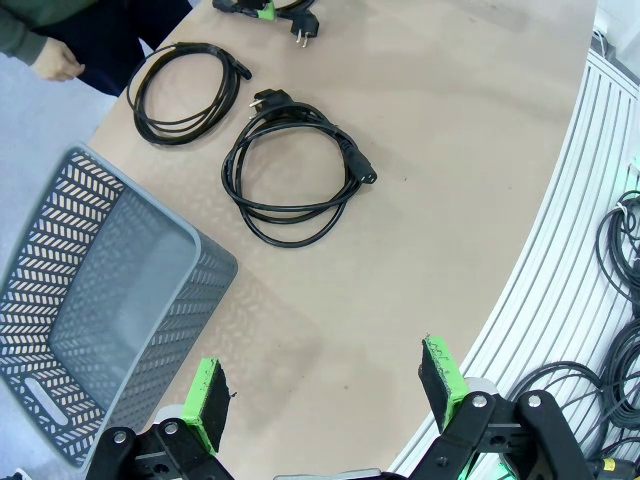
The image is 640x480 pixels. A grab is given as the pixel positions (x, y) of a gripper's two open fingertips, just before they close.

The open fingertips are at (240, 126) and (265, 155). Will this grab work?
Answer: Yes

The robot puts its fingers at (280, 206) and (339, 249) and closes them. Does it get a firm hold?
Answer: No

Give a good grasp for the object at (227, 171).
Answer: [[313, 144], [335, 120]]

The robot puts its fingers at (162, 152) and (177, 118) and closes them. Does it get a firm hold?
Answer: Yes

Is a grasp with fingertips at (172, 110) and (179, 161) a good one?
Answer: Yes

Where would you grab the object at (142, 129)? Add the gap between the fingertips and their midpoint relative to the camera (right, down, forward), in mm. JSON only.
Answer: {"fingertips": [[133, 135], [159, 114]], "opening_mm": 47, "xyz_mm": [-230, -170, 445]}

